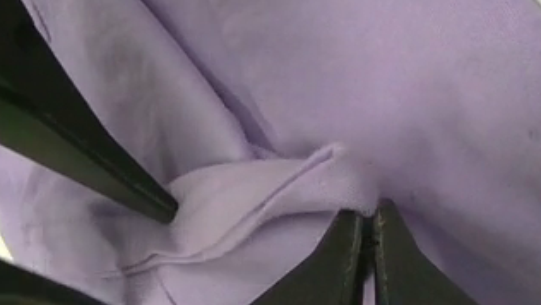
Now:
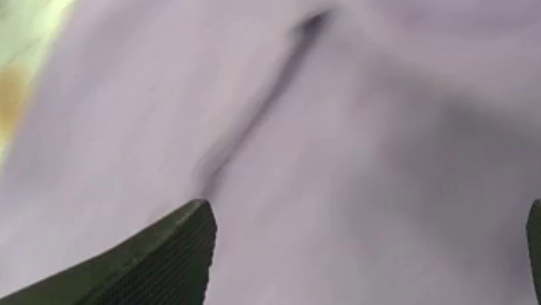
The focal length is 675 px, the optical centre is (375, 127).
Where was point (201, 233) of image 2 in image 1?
on the gripper
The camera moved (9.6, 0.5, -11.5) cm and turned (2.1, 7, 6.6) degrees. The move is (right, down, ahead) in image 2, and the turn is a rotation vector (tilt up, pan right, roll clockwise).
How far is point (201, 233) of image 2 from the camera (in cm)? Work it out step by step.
Match in image 1: it moves with the camera, so can't triangulate
Estimated depth ~ 13.9 cm
